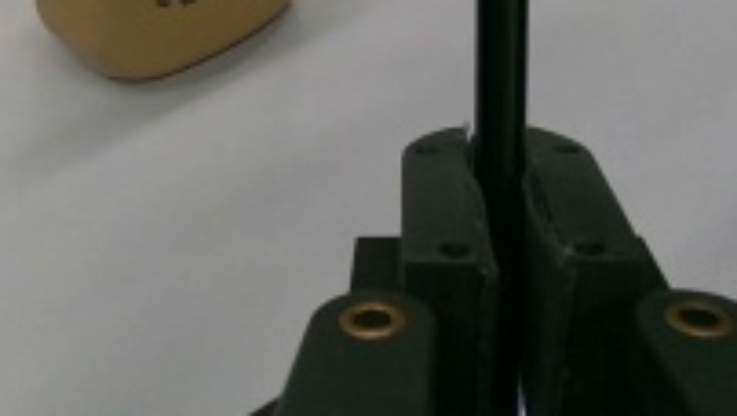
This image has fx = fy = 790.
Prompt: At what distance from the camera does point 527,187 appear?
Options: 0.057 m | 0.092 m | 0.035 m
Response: 0.092 m

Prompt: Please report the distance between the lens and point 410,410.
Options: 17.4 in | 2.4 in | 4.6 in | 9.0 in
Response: 2.4 in

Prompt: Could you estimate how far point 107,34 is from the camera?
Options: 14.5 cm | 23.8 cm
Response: 23.8 cm

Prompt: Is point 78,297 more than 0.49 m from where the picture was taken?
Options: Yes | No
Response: No

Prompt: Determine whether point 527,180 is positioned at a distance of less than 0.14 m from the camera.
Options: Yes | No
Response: Yes

